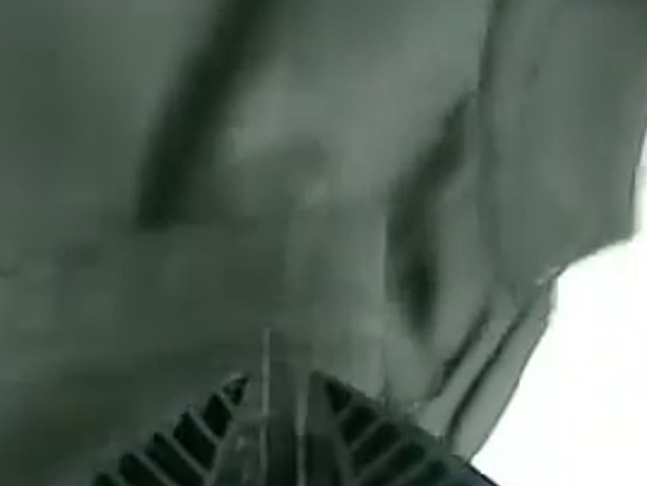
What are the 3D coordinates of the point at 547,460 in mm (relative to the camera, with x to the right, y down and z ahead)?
(37, 36, 180)

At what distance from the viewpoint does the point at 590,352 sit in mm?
179

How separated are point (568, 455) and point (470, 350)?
0.115 ft

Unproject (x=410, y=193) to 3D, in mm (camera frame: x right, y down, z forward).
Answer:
(12, -7, 153)

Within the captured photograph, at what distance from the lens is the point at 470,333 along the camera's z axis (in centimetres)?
15.8

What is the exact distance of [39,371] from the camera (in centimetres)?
15.3

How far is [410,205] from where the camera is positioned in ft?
0.502

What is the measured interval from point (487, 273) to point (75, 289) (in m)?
0.059

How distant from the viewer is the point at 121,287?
154 millimetres

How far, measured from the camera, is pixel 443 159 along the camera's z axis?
15.2 centimetres

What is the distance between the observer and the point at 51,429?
152 mm

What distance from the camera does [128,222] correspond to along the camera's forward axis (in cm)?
15.6

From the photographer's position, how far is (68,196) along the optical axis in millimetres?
157

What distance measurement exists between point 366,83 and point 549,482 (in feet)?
0.249

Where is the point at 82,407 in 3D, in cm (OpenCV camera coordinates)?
(-3.4, 2.3, 15.2)
